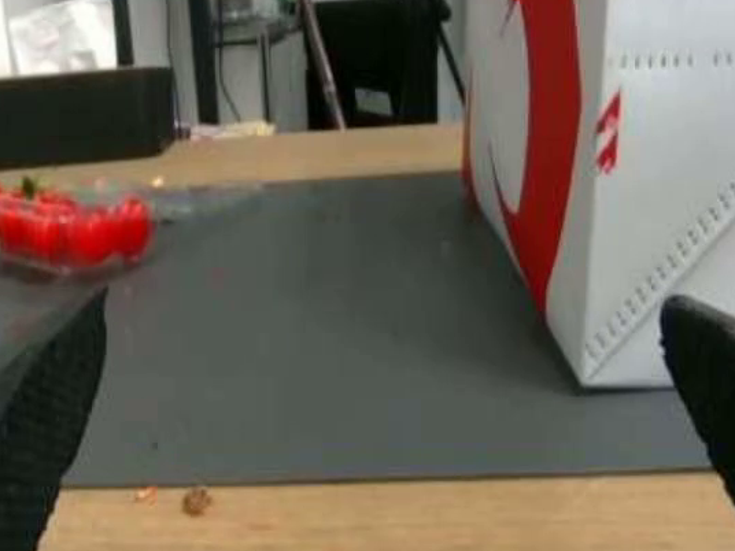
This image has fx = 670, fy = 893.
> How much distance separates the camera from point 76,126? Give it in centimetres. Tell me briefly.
That's 75.6 cm.
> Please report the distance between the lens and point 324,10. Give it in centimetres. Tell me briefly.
About 276.6 cm.
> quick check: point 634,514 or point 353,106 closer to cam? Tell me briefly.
Point 634,514 is nearer the lens.
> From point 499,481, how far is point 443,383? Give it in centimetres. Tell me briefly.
Approximately 5.6 cm.
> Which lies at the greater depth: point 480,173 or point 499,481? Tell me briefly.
Point 480,173 is deeper.
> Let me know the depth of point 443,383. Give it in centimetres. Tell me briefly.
Maybe 26.5 cm.
